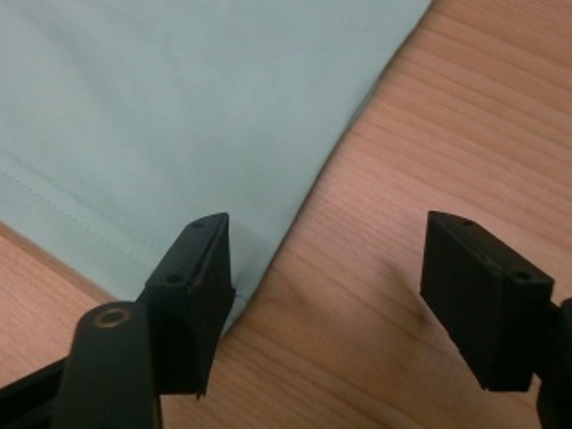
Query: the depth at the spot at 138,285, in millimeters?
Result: I'd say 116 millimeters.
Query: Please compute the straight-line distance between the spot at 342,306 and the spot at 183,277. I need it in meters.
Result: Estimated: 0.061 meters.
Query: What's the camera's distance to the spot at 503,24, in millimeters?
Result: It's roughly 159 millimeters from the lens.
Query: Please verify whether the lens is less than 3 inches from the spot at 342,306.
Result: No.
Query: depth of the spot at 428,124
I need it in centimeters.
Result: Approximately 13.9 centimeters.
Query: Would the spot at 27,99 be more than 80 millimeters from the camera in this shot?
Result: Yes.
